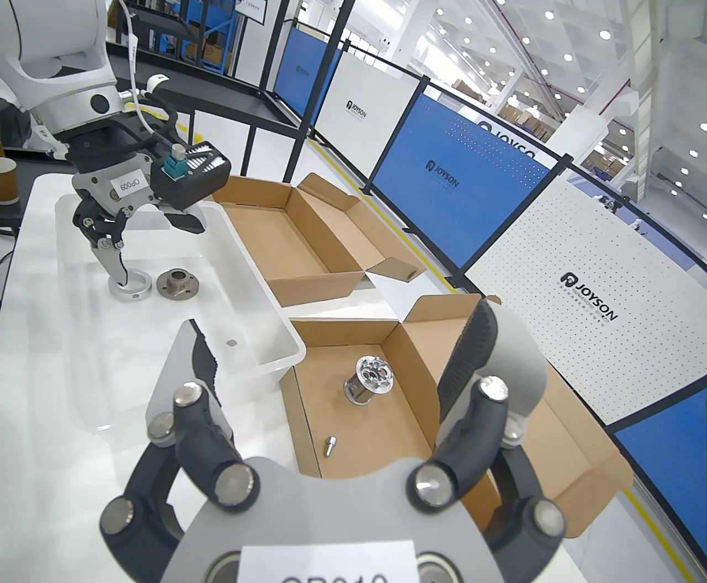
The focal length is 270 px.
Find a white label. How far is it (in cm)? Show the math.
Position in the image: (362, 561)
Endpoints: (239, 561), (416, 561)
Apparent size = 416 - 239 = 177 px
True size ≈ 3.1 cm
Depth = focal length * true size / apparent size = 270 * 3.1 / 177 = 4.7 cm
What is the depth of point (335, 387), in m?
0.37
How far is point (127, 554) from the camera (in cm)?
5.1
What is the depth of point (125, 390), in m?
0.27
